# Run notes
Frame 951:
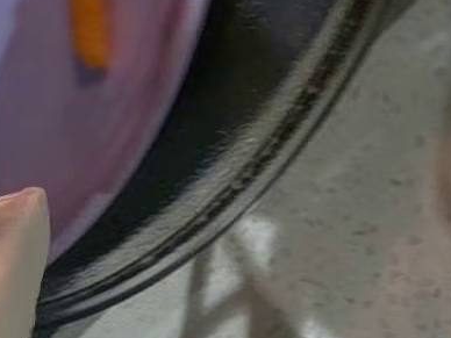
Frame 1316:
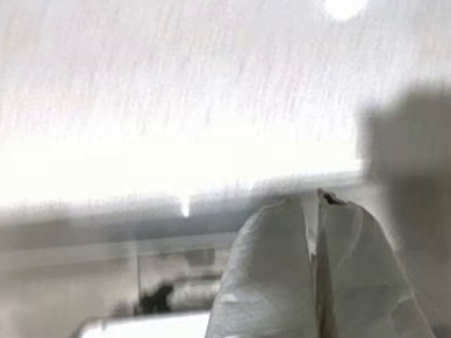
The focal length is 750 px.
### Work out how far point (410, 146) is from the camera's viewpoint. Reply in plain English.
Point (410, 146) appears at a camera distance of 0.466 metres.

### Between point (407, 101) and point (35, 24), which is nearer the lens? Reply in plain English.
Of point (35, 24) and point (407, 101), the shallower in depth is point (407, 101).

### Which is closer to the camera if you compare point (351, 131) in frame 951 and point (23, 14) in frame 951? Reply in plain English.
Between point (23, 14) in frame 951 and point (351, 131) in frame 951, the nearer to the camera turns out to be point (23, 14) in frame 951.

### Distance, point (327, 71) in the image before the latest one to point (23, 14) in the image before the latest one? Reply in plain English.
A string stretched from point (327, 71) in the image before the latest one to point (23, 14) in the image before the latest one would measure 0.076 metres.

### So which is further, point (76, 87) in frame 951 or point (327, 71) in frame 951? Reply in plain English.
Of point (76, 87) in frame 951 and point (327, 71) in frame 951, the one sitting further away is point (76, 87) in frame 951.

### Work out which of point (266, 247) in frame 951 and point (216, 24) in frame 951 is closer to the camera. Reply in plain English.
Of point (266, 247) in frame 951 and point (216, 24) in frame 951, the camera is closer to point (216, 24) in frame 951.

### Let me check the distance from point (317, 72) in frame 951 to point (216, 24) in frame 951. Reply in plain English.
The distance separating point (317, 72) in frame 951 and point (216, 24) in frame 951 is roughly 0.024 metres.

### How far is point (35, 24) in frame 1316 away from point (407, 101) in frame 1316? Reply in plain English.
Point (35, 24) in frame 1316 and point (407, 101) in frame 1316 sit about 0.265 metres from each other.

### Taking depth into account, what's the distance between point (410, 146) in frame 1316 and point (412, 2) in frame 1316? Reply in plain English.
The 3D distance between point (410, 146) in frame 1316 and point (412, 2) in frame 1316 comes to 0.091 metres.

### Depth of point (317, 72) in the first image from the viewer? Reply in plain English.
Along the camera's viewing axis, point (317, 72) in the first image is 0.154 metres out.

